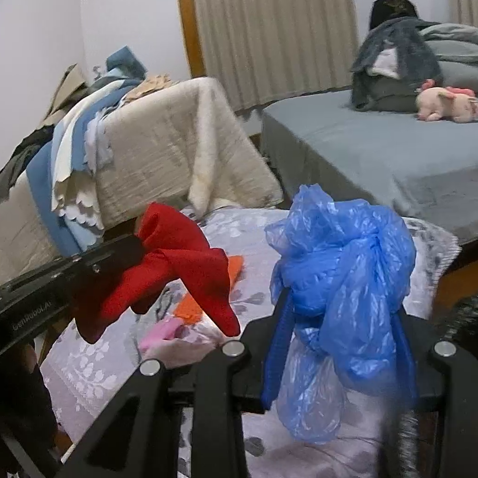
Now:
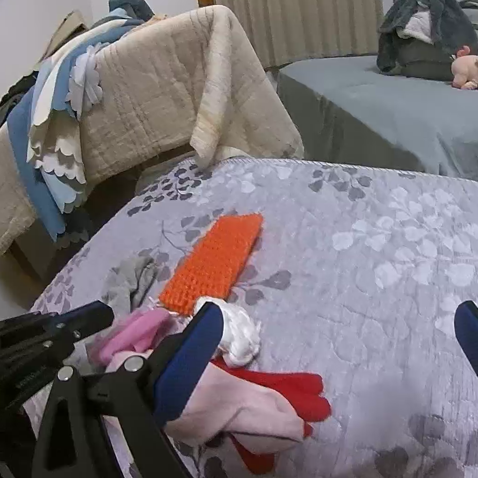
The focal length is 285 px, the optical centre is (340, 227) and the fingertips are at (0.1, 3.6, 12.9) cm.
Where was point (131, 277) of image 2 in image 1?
[155, 300]
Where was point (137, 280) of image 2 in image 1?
[159, 302]
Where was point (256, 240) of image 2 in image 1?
[240, 273]
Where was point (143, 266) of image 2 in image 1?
[162, 293]
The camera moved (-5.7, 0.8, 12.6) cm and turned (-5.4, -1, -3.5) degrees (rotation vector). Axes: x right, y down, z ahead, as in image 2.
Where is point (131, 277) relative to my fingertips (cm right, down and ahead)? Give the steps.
Same point in image 1: (155, 300)
Lens distortion: too large to triangulate
Depth ≈ 23.0 cm
Right of the camera ≈ -21.4 cm
Down from the camera ≈ 5.1 cm
Offset = (right, down, depth) - fingertips = (-21.4, 5.1, 23.0) - (0.1, 3.6, 12.9) = (-21.5, 1.5, 10.1) cm
If I closed now, would that point be between the fingertips? no
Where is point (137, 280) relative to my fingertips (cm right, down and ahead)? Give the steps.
Same point in image 1: (159, 302)
Lens distortion: too large to triangulate
Depth ≈ 23.8 cm
Right of the camera ≈ -21.2 cm
Down from the camera ≈ 5.5 cm
Offset = (right, down, depth) - fingertips = (-21.2, 5.5, 23.8) - (0.1, 3.6, 12.9) = (-21.3, 1.9, 10.9) cm
If I closed now, would that point be between the fingertips? no
